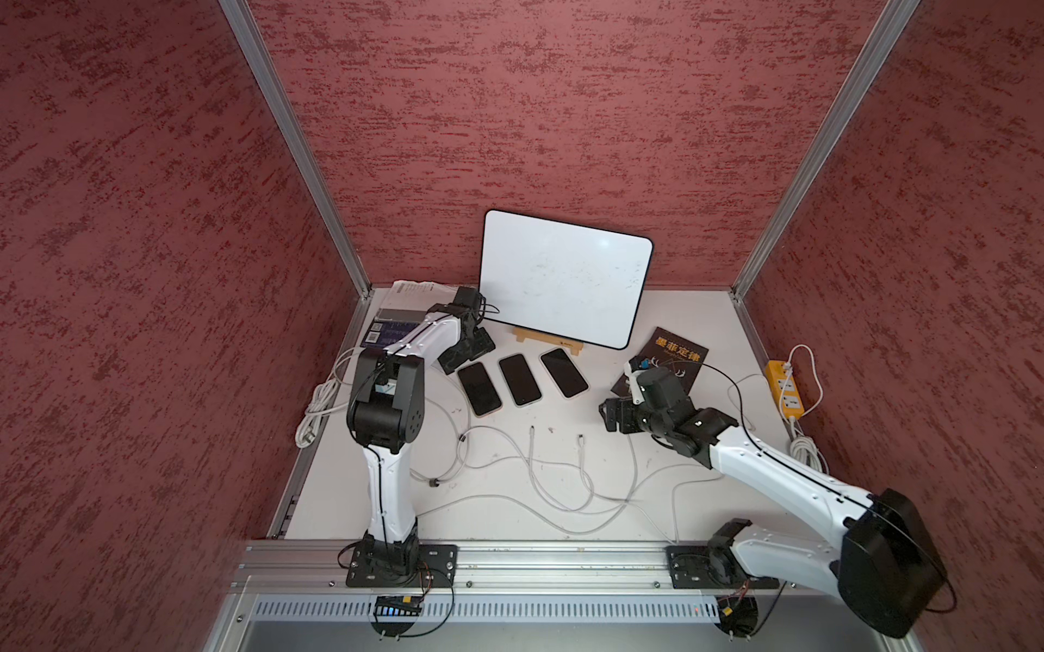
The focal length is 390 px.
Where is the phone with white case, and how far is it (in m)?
(523, 388), 0.995 m
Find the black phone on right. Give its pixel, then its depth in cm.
(567, 378), 101.3 cm
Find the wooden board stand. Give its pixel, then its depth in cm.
(522, 333), 107.0 cm
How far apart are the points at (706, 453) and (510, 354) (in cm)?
59.7
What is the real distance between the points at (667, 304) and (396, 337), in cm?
81.0
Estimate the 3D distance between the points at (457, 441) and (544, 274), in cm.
45.4
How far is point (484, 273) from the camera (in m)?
1.037
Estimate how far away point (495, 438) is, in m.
0.913
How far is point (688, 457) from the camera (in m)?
0.604
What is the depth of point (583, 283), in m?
0.981
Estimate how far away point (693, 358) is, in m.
1.037
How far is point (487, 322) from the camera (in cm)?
108.3
